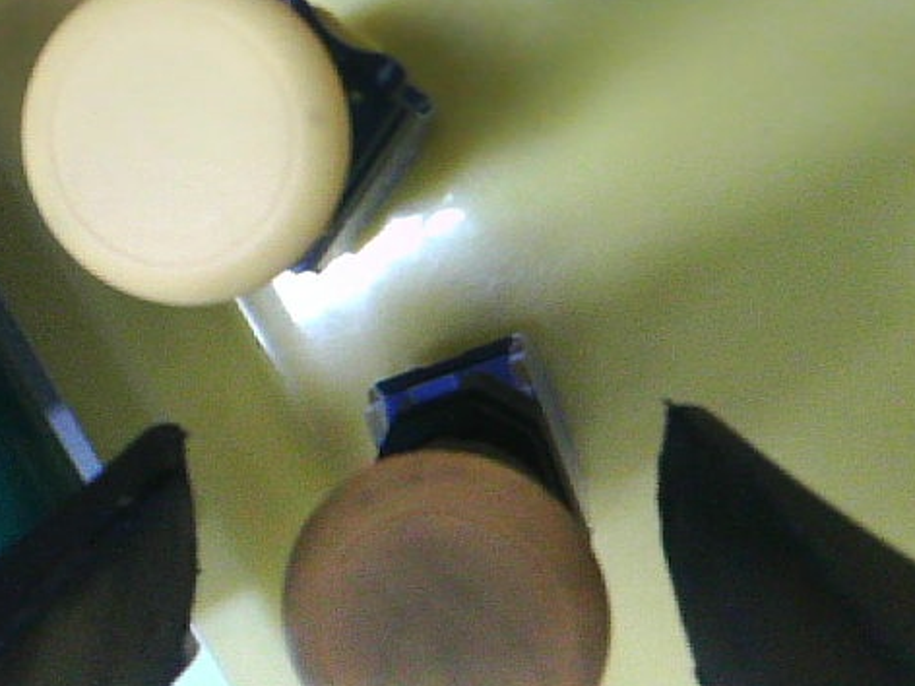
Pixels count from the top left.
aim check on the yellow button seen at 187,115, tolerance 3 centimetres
Nope.
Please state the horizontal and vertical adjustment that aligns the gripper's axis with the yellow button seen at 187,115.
2.9 centimetres to the left and 4.5 centimetres up.
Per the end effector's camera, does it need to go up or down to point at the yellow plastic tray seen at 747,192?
up
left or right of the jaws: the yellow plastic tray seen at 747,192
right
